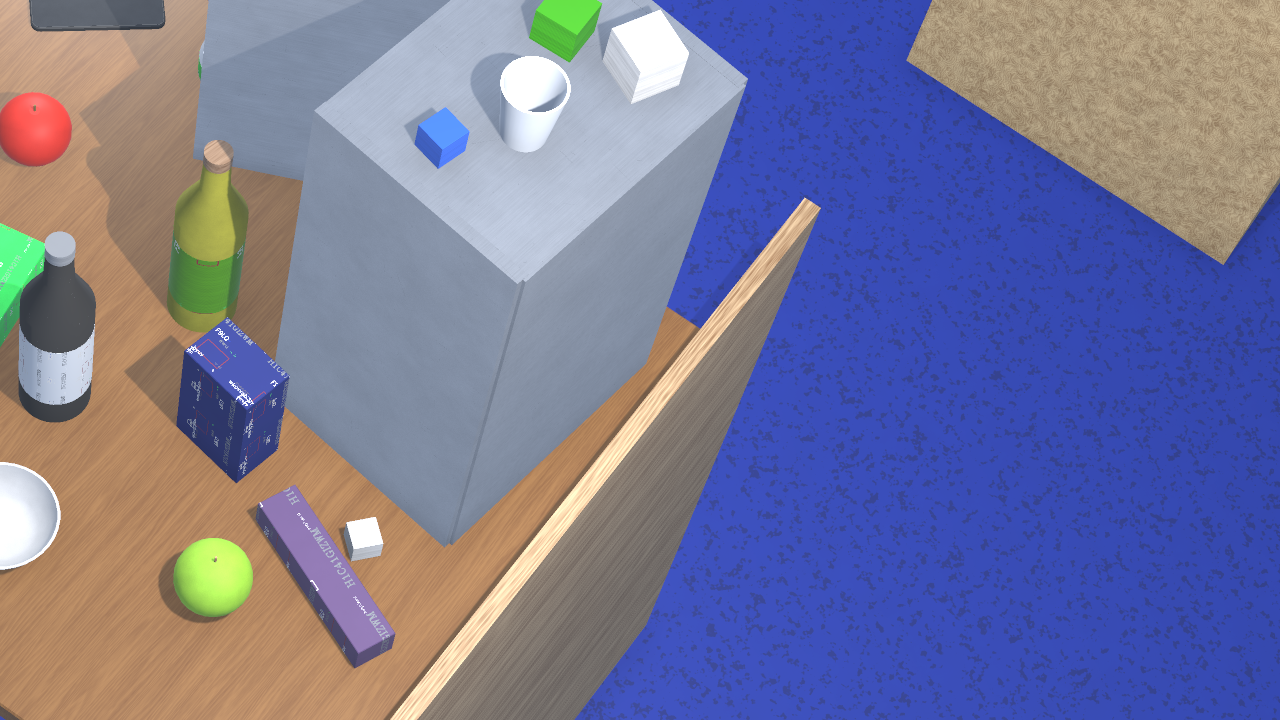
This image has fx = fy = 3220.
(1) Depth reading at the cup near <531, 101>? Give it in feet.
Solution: 10
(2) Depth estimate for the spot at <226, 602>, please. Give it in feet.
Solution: 11
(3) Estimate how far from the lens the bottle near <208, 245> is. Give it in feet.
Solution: 11
